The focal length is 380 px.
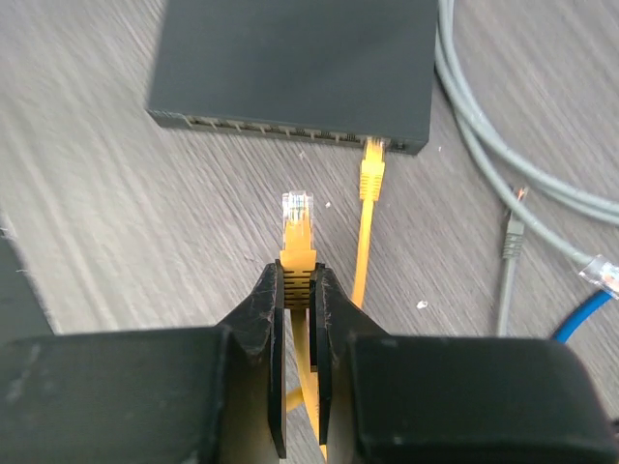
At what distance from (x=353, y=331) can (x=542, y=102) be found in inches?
9.15

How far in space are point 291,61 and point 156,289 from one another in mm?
152

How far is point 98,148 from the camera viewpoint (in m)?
0.229

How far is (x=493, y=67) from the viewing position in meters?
0.242

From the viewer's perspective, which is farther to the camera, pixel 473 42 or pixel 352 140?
pixel 473 42

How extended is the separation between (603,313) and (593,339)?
0.017 meters

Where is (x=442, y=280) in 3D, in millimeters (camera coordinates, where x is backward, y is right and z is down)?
(-223, 78, 29)

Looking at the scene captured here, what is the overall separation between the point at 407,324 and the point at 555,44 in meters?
0.206

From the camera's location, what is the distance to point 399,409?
0.031 metres

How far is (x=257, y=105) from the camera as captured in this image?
0.684ft

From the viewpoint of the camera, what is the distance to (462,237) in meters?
0.227

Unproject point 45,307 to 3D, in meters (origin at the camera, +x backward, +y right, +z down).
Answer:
(-0.216, -0.153, 0.044)

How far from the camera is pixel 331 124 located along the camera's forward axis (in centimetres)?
20.8

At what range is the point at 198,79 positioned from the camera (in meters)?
0.210

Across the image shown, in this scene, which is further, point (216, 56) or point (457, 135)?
point (457, 135)

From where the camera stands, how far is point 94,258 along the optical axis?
0.220 metres

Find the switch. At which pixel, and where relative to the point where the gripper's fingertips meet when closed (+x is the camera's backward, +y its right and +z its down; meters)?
[290,68], offset (-0.063, -0.009, -0.110)
